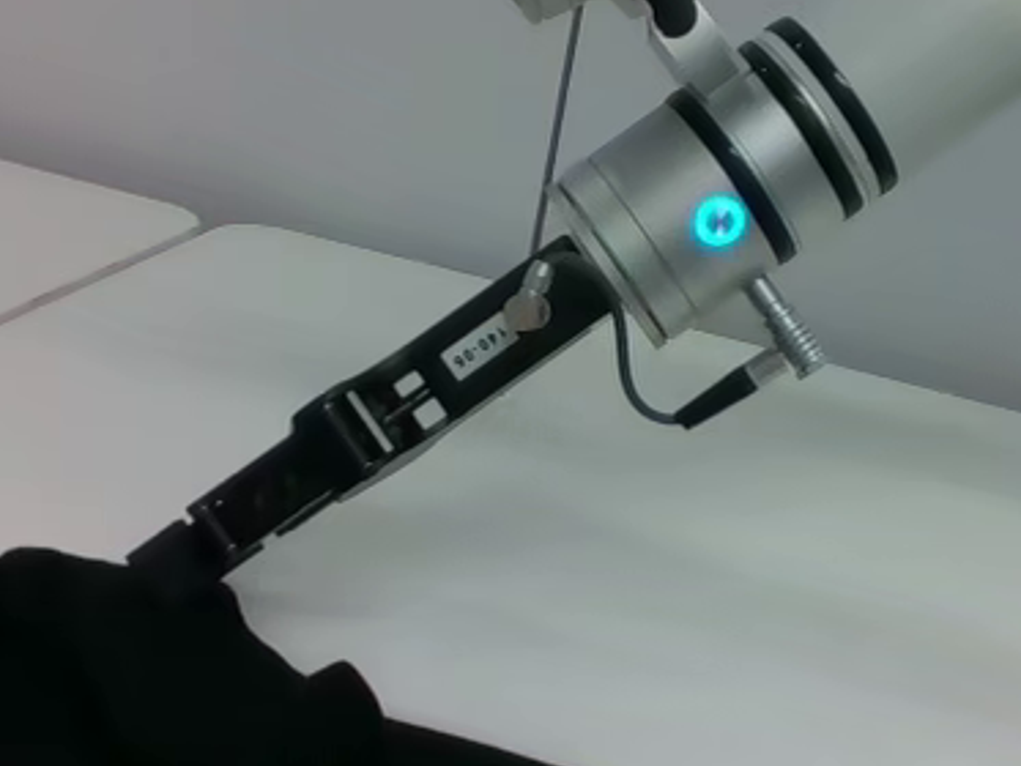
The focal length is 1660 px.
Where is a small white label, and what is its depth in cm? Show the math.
Location: (491, 337)
Opposite edges: (449, 369), (507, 328)
Size in pixels = √((507 - 449)² + (369 - 328)²) = 71 px
Real size ≈ 2.0 cm
Depth = focal length · real size / size in pixels = 1660 · 2.0 / 71 = 46.8 cm
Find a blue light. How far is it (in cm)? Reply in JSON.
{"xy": [724, 220], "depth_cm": 43.7}
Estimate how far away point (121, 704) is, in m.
0.408
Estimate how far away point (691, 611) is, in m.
0.555
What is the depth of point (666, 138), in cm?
44.2
